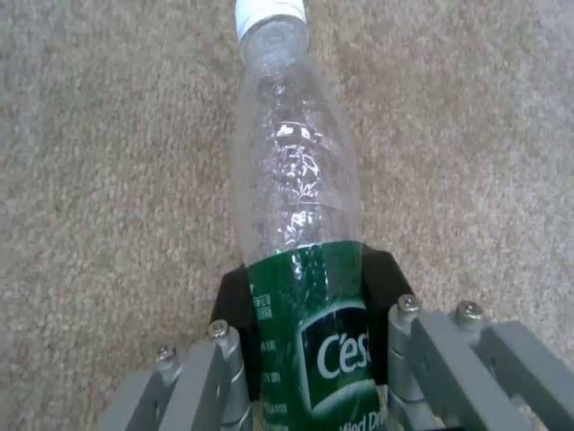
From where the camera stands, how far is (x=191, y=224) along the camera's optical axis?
12.6 cm

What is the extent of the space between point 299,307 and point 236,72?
0.318 feet

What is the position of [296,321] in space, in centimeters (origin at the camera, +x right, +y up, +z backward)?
(0.3, -2.5, -9.0)

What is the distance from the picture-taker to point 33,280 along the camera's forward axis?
0.108m

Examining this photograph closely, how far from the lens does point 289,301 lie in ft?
0.299

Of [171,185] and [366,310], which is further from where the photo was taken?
[171,185]

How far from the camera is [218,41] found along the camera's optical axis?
0.480ft

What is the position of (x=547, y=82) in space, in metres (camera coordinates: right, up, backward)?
(0.182, 0.068, -0.203)

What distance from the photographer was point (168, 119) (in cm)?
13.2

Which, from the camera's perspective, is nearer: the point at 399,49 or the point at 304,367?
the point at 304,367

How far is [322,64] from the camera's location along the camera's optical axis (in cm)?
15.9

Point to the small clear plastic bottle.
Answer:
(296, 180)

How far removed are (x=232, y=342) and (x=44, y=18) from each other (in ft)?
0.442

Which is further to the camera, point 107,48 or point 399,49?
point 399,49

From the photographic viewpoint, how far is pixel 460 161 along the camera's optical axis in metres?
0.170

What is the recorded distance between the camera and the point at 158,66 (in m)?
0.136

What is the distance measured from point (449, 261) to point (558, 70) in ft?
0.505

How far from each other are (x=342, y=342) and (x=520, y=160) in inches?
6.63
